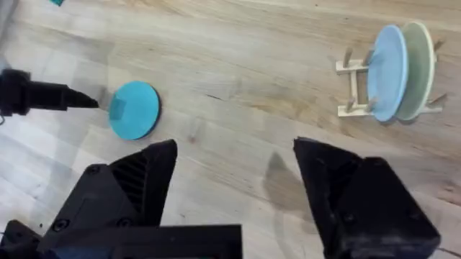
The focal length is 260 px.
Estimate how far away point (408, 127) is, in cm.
36.1
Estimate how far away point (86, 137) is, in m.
0.544
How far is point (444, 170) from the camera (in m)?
0.341
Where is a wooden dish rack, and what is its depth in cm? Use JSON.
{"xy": [354, 90], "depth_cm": 38.3}
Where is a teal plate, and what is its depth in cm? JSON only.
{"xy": [133, 109], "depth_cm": 51.1}
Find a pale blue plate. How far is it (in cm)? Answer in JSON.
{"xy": [387, 72], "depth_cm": 31.6}
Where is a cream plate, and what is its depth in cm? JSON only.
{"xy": [416, 65], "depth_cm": 28.7}
